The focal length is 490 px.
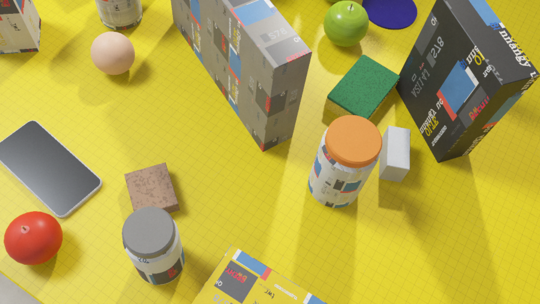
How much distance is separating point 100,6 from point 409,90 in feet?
1.693

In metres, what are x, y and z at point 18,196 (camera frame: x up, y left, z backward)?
(-0.061, 0.348, -0.673)

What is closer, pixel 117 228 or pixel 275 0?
pixel 117 228

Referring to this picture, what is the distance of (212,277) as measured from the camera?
58.0 centimetres

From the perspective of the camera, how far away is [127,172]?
0.704 m

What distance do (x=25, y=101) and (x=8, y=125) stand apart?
47mm

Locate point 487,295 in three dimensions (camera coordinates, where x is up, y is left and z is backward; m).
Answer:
(-0.194, -0.295, -0.659)

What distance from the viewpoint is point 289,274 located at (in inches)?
25.63

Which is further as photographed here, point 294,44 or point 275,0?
point 275,0

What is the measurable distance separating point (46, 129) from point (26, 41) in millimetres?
163

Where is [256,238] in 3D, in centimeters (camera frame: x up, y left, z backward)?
(-12.0, 1.9, -67.2)

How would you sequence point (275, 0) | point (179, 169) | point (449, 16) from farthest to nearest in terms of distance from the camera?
point (275, 0) > point (179, 169) > point (449, 16)

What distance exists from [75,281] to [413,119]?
556 millimetres

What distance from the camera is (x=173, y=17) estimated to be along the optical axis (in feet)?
2.733

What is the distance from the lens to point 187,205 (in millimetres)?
687

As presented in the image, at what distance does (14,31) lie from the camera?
749mm

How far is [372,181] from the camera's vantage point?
729 mm

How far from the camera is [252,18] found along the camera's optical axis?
59.8 centimetres

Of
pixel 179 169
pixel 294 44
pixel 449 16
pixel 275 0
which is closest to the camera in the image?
pixel 294 44

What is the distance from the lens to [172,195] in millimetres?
666

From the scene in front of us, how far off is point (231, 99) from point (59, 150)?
26.2cm

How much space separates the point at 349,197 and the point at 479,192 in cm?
21.8

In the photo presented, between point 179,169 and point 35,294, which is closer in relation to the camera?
point 35,294
